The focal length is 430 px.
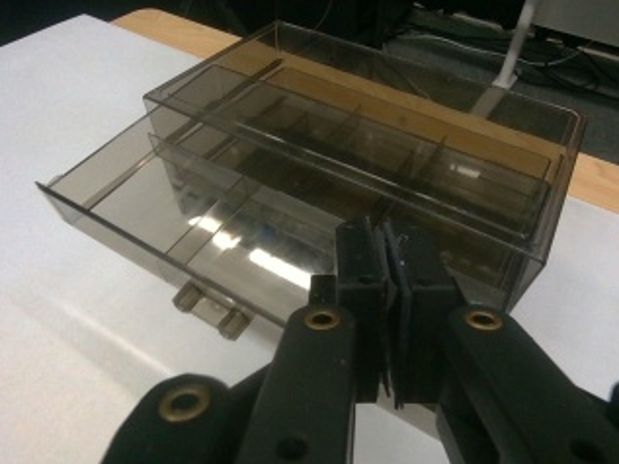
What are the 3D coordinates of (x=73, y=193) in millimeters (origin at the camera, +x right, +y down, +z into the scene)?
(-123, -20, 228)

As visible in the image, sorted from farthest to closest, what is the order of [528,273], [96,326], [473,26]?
1. [473,26]
2. [96,326]
3. [528,273]

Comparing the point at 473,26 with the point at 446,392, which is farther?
the point at 473,26

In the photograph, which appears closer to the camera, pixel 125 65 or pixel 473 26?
pixel 125 65

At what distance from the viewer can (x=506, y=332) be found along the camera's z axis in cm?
6.7

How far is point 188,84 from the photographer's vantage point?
26.8cm

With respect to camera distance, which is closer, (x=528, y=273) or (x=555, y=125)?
(x=528, y=273)

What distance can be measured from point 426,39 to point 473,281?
1.86m

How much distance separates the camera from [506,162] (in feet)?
0.91

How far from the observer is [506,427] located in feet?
0.17

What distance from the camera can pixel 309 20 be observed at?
5.102 ft

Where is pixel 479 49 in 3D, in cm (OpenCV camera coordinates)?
(71.7, -77.0, 173.9)

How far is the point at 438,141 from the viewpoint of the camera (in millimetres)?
295

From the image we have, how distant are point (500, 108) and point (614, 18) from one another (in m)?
1.56

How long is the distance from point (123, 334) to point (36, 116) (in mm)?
277

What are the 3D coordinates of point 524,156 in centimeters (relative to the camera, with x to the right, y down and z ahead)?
(14.1, -4.9, 26.9)

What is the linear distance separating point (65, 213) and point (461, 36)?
1.94 m

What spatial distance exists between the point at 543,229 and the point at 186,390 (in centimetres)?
17.4

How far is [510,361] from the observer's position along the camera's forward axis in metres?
0.06

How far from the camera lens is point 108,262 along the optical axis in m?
0.31

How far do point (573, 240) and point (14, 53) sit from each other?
61.3 centimetres

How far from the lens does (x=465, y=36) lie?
1.79 meters

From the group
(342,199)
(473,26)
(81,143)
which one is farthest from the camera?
(473,26)
